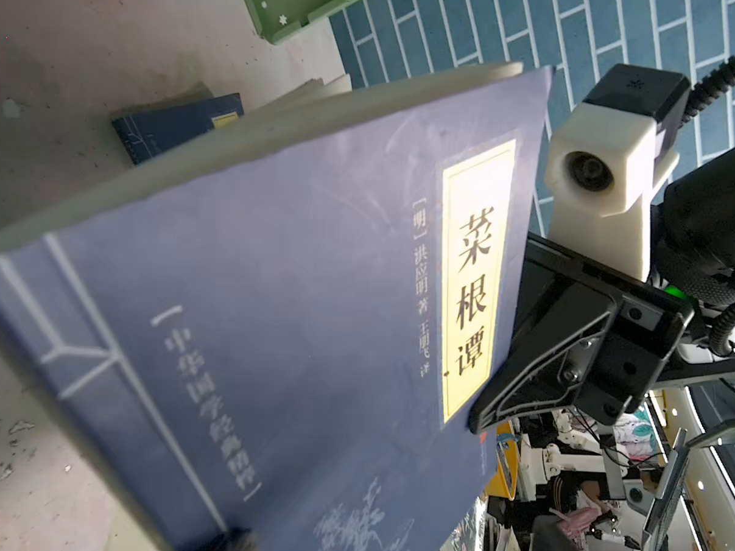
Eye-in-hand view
z offset the spot at 655,7 from the spot at 198,396	517 millimeters
nearer to lens (the spot at 397,318 / the spot at 95,85)	the spot at 397,318
point-to-point distance the spot at 95,85–the spot at 219,201	326 millimeters
point-to-point distance the spot at 362,44–the spot at 655,7	457 millimeters
3D distance between the spot at 397,318 and the spot at 198,396	50 millimeters
the spot at 362,44 depth from viewpoint	764 millimeters
